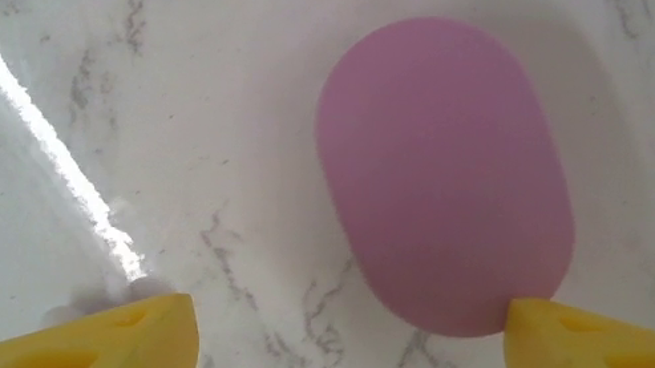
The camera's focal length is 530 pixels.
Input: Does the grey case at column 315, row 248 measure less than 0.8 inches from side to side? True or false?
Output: I can't answer that: there isn't a grey case in the photo.
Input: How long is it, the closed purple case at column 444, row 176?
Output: About 2.3 inches.
